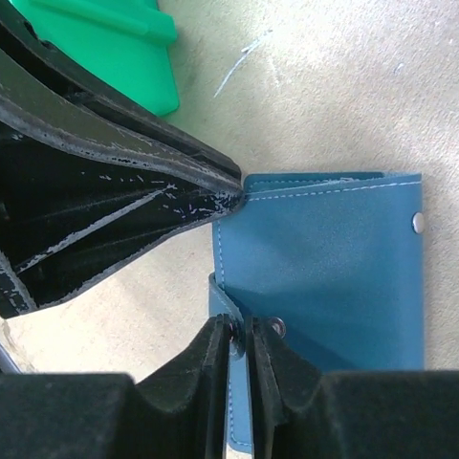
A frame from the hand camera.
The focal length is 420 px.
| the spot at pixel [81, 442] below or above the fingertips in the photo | below |
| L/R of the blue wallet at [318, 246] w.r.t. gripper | right |
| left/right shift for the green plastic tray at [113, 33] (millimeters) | 48 left |
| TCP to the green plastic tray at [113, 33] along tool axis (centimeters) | 8.3 |
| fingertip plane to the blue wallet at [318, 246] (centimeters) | 1.3 |
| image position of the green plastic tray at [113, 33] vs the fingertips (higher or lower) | higher |
